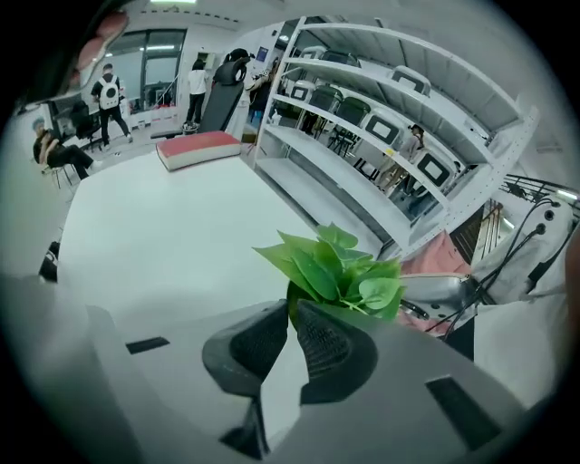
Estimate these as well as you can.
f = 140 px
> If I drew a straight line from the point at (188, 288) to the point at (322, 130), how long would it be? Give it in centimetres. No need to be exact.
approximately 528 cm
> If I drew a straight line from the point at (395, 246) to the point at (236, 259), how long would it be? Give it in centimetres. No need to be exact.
approximately 168 cm
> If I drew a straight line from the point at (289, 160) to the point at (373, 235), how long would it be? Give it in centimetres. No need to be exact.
approximately 167 cm
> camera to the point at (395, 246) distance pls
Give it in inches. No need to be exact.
approximately 52 in
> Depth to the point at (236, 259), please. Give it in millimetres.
approximately 246 mm
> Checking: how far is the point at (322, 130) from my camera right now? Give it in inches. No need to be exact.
approximately 155 in
